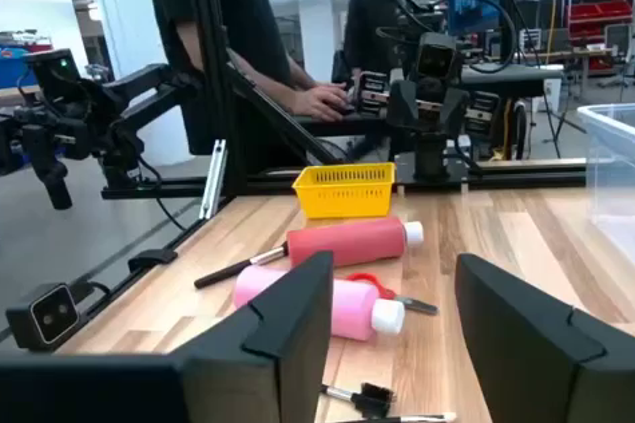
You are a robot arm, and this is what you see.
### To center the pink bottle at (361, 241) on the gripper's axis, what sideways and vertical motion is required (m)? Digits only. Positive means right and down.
(-0.005, 0.172)

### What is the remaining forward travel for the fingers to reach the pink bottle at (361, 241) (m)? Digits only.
0.359

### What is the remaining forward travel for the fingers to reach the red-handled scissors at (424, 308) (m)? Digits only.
0.262

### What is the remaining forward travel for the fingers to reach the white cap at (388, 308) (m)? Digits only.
0.223

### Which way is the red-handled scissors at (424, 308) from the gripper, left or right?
right

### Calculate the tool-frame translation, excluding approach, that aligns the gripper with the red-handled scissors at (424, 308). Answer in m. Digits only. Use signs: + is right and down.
(0.056, 0.196)

